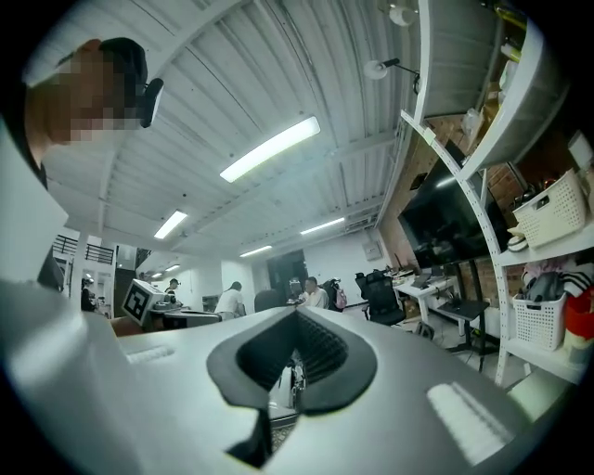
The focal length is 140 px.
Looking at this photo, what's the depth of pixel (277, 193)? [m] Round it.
Around 2.61 meters
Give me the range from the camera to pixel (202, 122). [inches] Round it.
Around 43 inches
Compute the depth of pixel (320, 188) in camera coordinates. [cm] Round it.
Around 273 centimeters
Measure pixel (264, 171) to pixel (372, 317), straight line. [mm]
Around 2780 millimeters
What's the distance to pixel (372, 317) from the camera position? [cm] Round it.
Around 178 centimeters
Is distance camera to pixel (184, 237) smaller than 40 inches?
No
